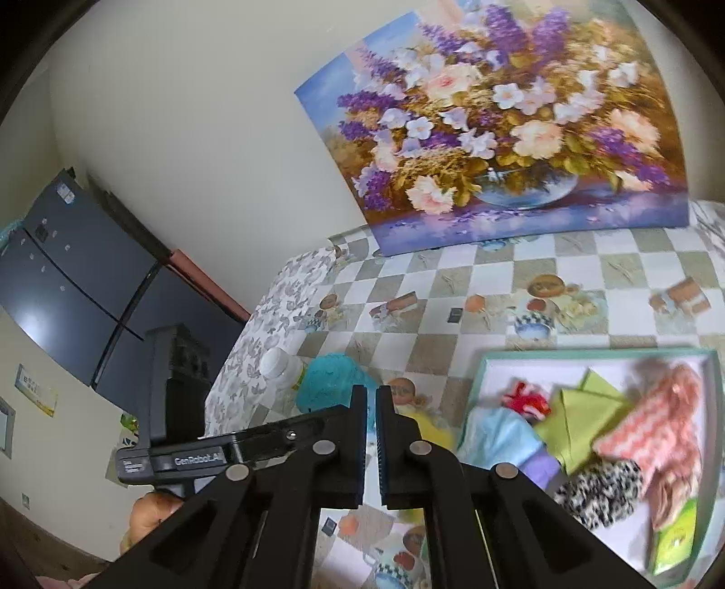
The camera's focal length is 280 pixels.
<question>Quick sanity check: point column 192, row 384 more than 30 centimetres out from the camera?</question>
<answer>nope</answer>
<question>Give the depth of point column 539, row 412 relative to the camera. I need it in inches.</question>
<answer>Point column 539, row 412 sits about 8.5 inches away.</answer>
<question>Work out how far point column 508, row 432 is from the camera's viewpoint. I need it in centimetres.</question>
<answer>About 21.2 centimetres from the camera.</answer>
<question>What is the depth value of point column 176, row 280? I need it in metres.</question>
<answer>Maybe 1.336 metres.</answer>
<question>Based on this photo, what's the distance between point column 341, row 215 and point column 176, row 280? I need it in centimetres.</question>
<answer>Estimated: 122.6 centimetres.</answer>
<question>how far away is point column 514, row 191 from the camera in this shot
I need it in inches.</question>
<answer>13.3 inches from the camera.</answer>
